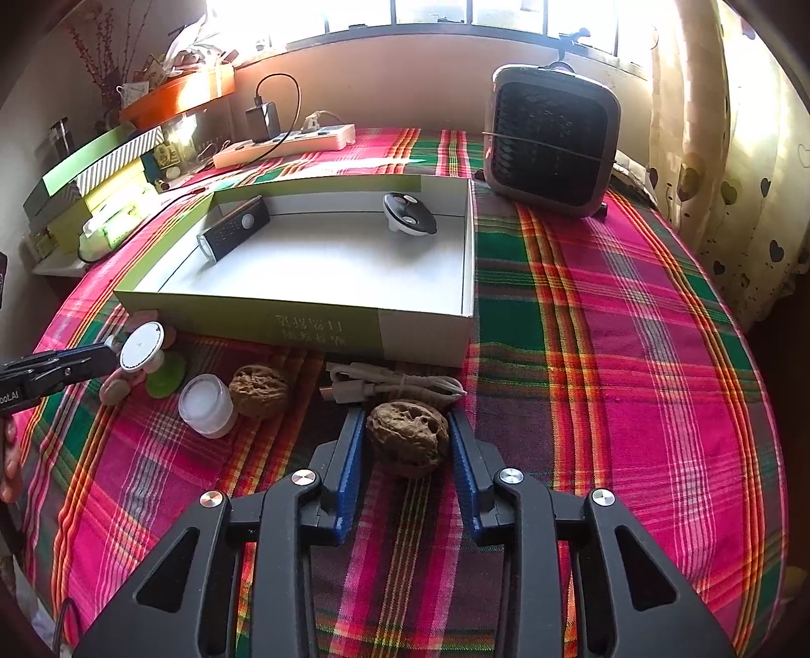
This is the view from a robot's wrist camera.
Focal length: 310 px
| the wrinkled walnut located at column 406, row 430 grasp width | 3 centimetres |
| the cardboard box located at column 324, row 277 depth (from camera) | 19 centimetres |
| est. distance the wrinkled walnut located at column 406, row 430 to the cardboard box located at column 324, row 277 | 13 centimetres |
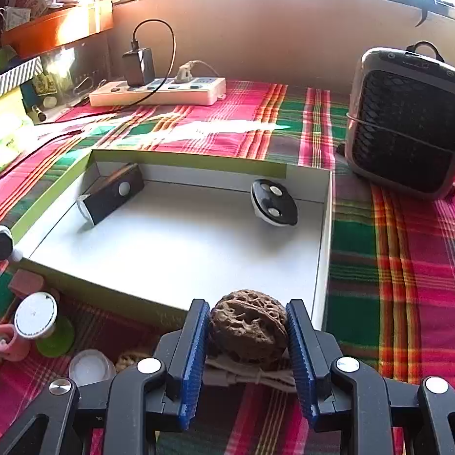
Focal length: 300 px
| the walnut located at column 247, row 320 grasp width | 3 centimetres |
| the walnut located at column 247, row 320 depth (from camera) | 11 centimetres |
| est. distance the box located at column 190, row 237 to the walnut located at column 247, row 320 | 14 centimetres |
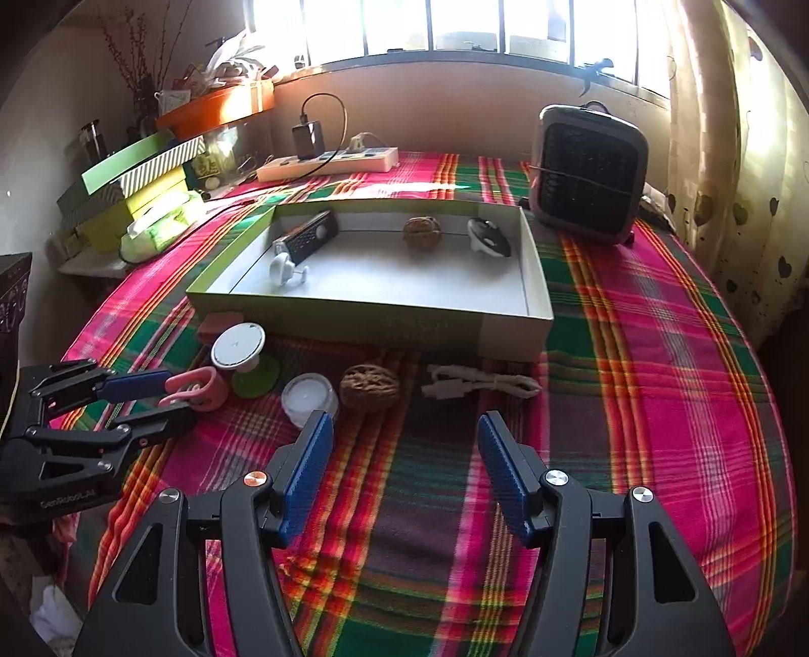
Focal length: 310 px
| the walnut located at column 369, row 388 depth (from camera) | 14 centimetres |
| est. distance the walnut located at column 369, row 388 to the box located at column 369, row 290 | 10 centimetres |
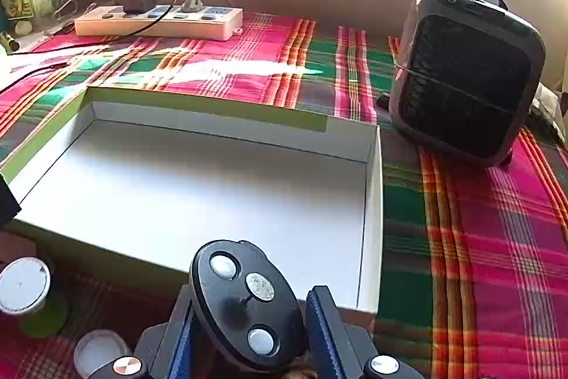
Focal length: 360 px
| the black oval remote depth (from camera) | 11 centimetres |
